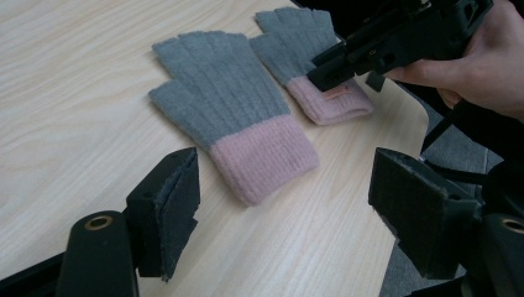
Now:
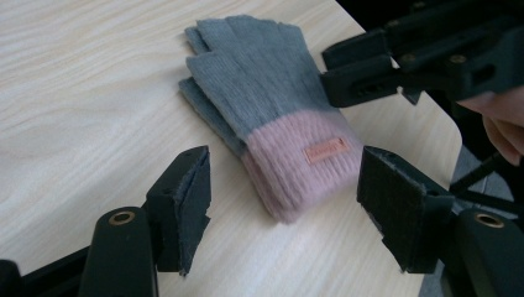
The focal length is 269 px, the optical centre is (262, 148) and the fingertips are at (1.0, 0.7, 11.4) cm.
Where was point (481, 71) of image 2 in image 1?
[386, 56]
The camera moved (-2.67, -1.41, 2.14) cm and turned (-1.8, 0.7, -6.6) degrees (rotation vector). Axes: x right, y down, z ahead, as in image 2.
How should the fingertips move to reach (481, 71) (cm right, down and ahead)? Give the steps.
Same point in image 1: (386, 56)
Lens distortion: small
Corrected for the turn = (386, 56) rotated by (1.8, -0.7, 6.6) degrees = (394, 62)
Shift in x = 394 - 481 = -87 px
Pixels from centre = 394 - 262 = 132 px
Depth = (focal length * move right - pixels from centre * move ahead) / shift = (269 * (-2.67) - 132 * 2.14) / (-87) = (-718.23 - 282.48) / (-87) = -1000.71 / (-87) = 11.5 cm
Right of the camera: about 9.5 cm
Down from the camera: about -3.4 cm
From the fingertips = (right, down, depth) - fingertips = (9.5, -3.4, 11.5) - (1.0, 0.7, 11.4) = (8.5, -4.1, 0.1) cm
Is that point where the fingertips would close? no
